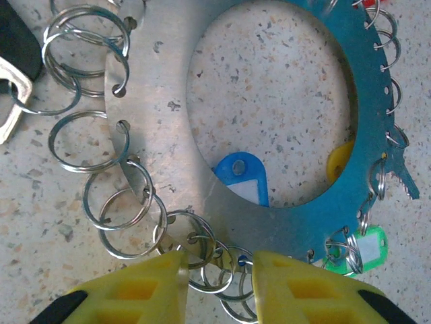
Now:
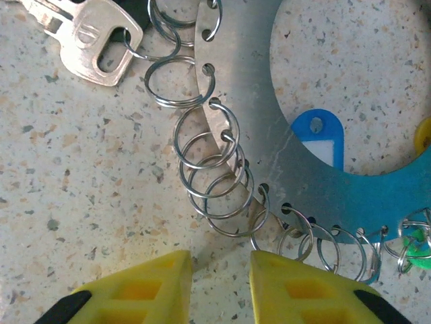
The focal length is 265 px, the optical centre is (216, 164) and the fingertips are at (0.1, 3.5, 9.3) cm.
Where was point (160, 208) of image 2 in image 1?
[71, 267]
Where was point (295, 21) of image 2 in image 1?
[208, 60]
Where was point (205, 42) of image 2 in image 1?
[116, 99]
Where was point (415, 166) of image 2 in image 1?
[333, 190]
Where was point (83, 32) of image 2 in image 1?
out of view
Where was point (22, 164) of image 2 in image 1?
out of view
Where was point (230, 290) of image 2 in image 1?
out of view
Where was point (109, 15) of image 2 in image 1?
out of view
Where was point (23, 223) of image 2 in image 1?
out of view
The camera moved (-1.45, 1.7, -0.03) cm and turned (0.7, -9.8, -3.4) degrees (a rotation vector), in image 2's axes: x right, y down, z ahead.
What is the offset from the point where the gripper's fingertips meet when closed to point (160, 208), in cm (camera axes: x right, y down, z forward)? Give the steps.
Same point in image 1: (71, 267)
Lens distortion: small
Without the rotation = (71, 267) rotated by (-0.7, 9.8, 3.4) degrees = (119, 256)
Disparity in y = 256 − 208 = 48 px
Pixels from centre = 256 − 164 = 92 px
Depth = (focal length × move down − pixels from centre × move ahead) ÷ disparity = (265 × 1.7 − 92 × (-0.03)) ÷ 48 = (450.5 − (-2.76)) ÷ 48 = 453.26 ÷ 48 = 9.4 cm
Right of the camera = (x − centre x) × depth ÷ focal length = (160 − 216) × 9.4 ÷ 265 = -2.0 cm
Down from the camera = (y − centre y) × depth ÷ focal length = (208 − 164) × 9.4 ÷ 265 = 1.6 cm
From the fingertips = (right, down, depth) − fingertips = (-2.0, 1.6, 9.4) − (0.1, 3.5, 9.3) = (-2.1, -1.9, 0.1) cm
Would closing now pinch that exact spot? maybe
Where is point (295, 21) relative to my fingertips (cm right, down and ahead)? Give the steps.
Same point in image 1: (208, 60)
Lens distortion: small
Without the rotation = (208, 60) rotated by (-0.7, 9.8, 3.4) degrees = (260, 64)
Disparity in y = 64 − 21 = 43 px
Pixels from centre = 64 − 164 = -100 px
Depth = (focal length × move down − pixels from centre × move ahead) ÷ disparity = (265 × 1.7 − (-100) × (-0.03)) ÷ 43 = (450.5 − 3) ÷ 43 = 447.5 ÷ 43 = 10.4 cm
Right of the camera = (x − centre x) × depth ÷ focal length = (295 − 216) × 10.4 ÷ 265 = 3.1 cm
Down from the camera = (y − centre y) × depth ÷ focal length = (21 − 164) × 10.4 ÷ 265 = -5.6 cm
From the fingertips = (right, down, depth) − fingertips = (3.1, -5.6, 10.4) − (0.1, 3.5, 9.3) = (3.0, -9.1, 1.1) cm
Would closing now pinch that exact spot? no
